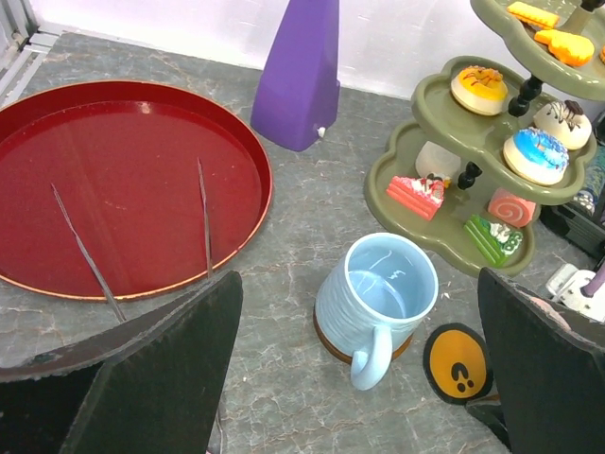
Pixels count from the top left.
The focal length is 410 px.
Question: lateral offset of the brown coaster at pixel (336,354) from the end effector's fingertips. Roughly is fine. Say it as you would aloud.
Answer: One inch left

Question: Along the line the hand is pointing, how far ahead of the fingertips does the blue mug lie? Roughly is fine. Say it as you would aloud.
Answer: Six inches

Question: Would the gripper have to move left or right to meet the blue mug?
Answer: Right

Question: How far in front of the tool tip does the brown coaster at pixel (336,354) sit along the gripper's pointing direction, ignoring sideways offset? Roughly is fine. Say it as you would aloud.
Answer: Three inches

